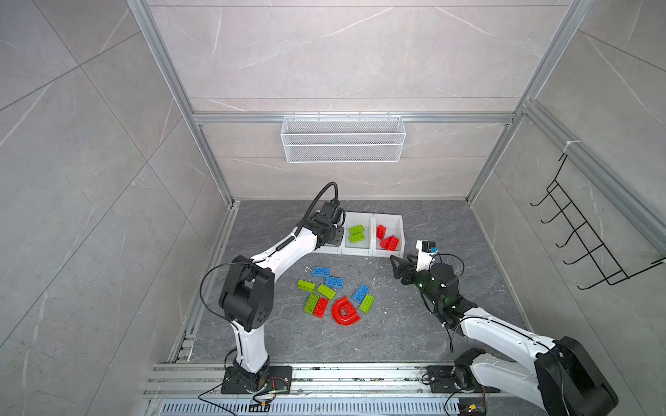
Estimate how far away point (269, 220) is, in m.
1.151
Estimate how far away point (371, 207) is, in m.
1.206
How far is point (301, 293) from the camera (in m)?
0.928
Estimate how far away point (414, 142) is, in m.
1.034
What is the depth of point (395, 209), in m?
1.200
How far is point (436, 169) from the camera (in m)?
1.145
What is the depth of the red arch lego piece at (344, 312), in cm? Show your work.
True size ≈ 9.4 cm
Opposite edges: (336, 301), (351, 324)
Size in the image = √((351 - 336)² + (324 - 301)²) = 27 px
Focal length ≈ 250 px
Distance from the camera = focal length · true size / size in the image = 250 · 9.4 / 27 = 87.0 cm
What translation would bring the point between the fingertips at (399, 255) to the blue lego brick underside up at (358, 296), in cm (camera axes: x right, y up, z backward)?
-13.2, -15.5, -6.1
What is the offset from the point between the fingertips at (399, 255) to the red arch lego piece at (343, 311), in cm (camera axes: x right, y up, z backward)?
-18.7, -20.1, -3.7
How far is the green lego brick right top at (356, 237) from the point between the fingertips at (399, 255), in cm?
27.0
